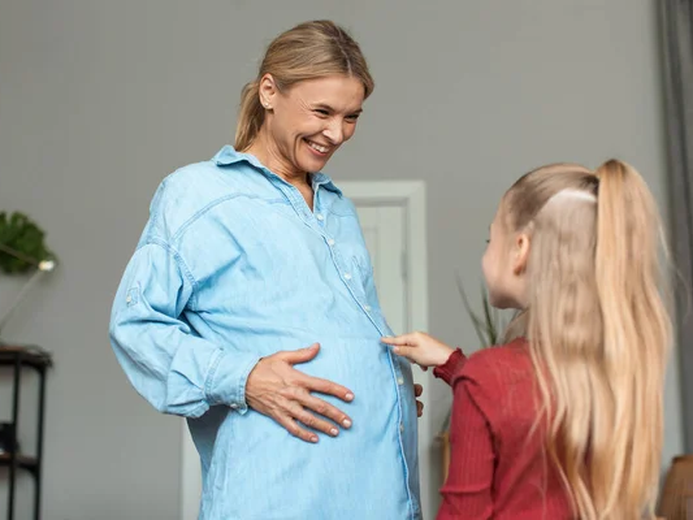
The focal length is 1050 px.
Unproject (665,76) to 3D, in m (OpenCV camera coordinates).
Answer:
(1.40, -0.81, 4.62)

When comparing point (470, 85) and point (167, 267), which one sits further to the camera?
point (470, 85)

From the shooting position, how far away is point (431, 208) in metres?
4.66

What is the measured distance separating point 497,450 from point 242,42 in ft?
12.0

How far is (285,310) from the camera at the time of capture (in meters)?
1.71

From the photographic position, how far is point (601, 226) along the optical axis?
4.90ft

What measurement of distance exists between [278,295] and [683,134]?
329cm

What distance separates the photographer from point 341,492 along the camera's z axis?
1.62m

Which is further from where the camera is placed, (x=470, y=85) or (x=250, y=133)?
(x=470, y=85)

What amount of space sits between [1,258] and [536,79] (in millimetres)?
2520

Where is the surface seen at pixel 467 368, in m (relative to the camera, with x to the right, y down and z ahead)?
(0.17, 0.15, 1.47)

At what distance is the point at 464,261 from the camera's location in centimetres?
460

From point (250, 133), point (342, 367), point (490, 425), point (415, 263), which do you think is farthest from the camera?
point (415, 263)

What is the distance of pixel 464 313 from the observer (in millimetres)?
4557

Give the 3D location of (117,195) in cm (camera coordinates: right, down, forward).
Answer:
(-103, -29, 474)

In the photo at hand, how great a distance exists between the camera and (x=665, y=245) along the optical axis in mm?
1480

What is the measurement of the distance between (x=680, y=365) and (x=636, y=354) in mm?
3214

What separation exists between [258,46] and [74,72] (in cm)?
86

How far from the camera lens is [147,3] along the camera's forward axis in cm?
489

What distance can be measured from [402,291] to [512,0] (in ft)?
4.73

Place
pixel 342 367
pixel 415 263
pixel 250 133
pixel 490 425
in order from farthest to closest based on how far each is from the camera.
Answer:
pixel 415 263
pixel 250 133
pixel 342 367
pixel 490 425

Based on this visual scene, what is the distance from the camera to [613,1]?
15.8 feet

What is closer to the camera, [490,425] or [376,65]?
[490,425]
